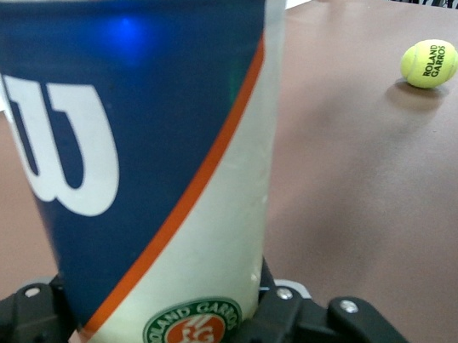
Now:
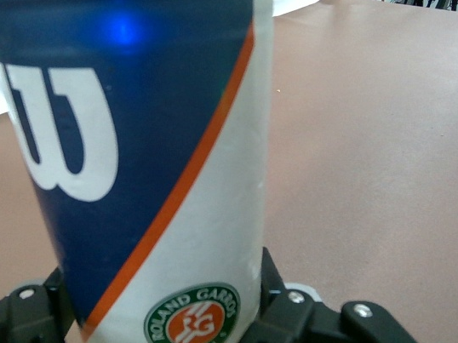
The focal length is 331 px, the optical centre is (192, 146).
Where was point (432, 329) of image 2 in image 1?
[424, 322]
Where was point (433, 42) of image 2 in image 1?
[428, 38]
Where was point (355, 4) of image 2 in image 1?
[350, 2]
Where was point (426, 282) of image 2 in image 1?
[419, 276]
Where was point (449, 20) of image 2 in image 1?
[444, 16]
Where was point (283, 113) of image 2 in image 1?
[278, 110]
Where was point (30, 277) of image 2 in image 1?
[24, 275]
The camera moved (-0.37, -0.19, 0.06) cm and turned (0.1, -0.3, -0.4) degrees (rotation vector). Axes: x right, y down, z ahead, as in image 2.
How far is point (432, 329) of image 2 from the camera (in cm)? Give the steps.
Match in image 1: (424, 322)
Lens distortion: small
With the camera's turn undone = (424, 322) rotated by (-0.1, 0.3, 0.4) degrees = (426, 325)
Parallax in x = 426 - 432 = -6 px, too small to triangulate
Estimated depth ~ 20.8 cm
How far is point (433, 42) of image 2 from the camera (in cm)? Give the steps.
Match in image 1: (428, 38)
Lens distortion: small
With the camera's turn undone = (428, 38) rotated by (-0.1, 0.3, 0.4) degrees = (431, 40)
Parallax in x = 431 - 433 = -2 px, too small to triangulate
Estimated depth ~ 65.9 cm
